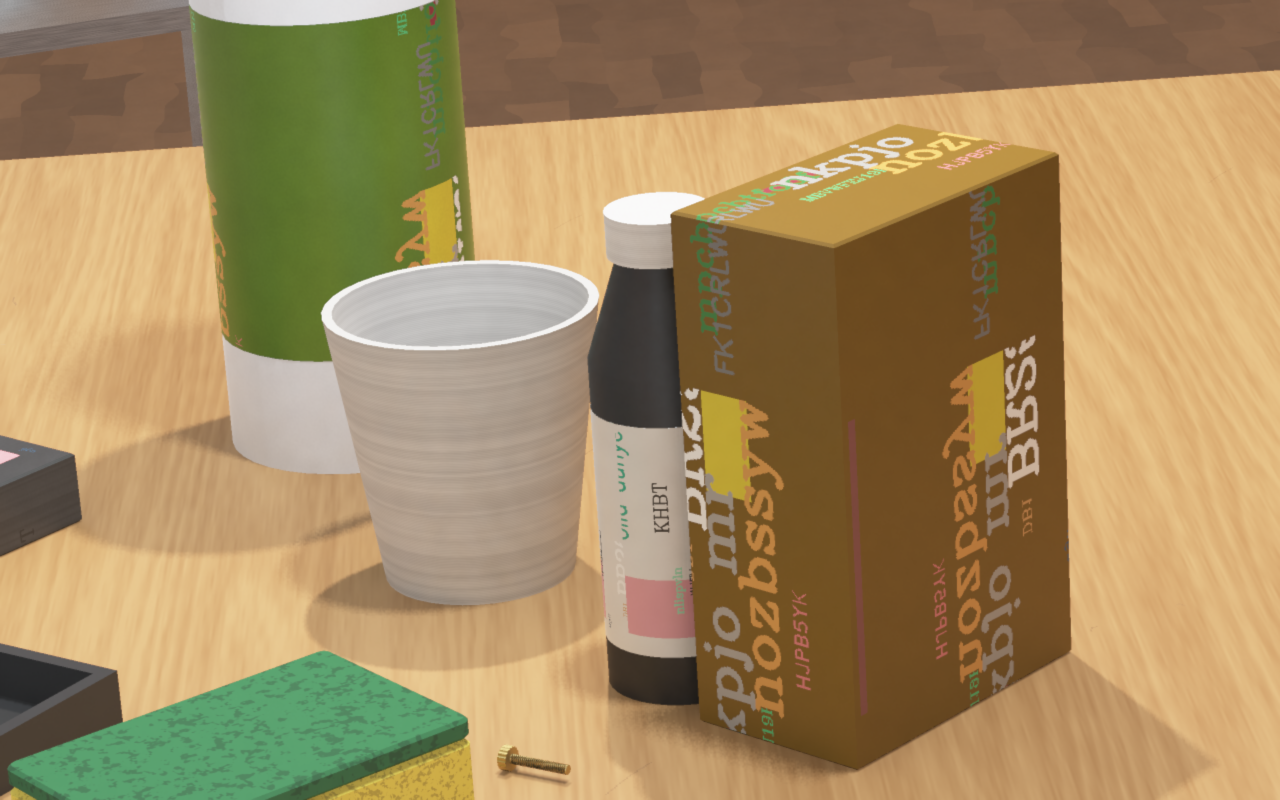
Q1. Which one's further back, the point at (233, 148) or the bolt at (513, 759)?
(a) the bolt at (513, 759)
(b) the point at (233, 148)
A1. b

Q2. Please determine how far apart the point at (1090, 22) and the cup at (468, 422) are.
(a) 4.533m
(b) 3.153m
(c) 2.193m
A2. b

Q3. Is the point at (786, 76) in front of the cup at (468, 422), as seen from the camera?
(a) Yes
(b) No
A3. b

